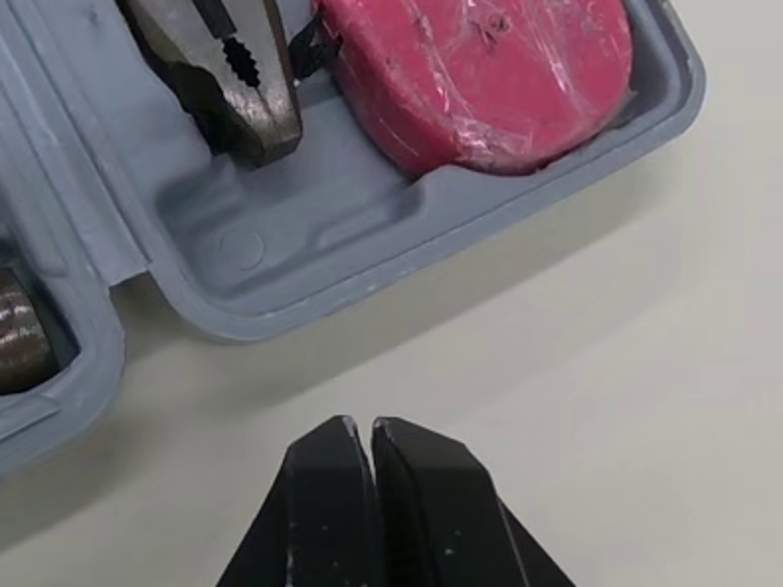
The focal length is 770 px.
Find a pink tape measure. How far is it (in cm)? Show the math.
Position in the image: (475, 18)
Opposite edges: (333, 40), (630, 34)
Span in pixels = √((630 - 333)² + (40 - 34)²) = 297 px
True span ≈ 5.9 cm
Distance = focal length · true span / span in pixels = 770 · 5.9 / 297 = 15.3 cm
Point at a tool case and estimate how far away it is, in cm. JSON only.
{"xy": [84, 178], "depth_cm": 12.7}
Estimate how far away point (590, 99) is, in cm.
14.8
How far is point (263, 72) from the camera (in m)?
0.140
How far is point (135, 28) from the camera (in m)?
0.139
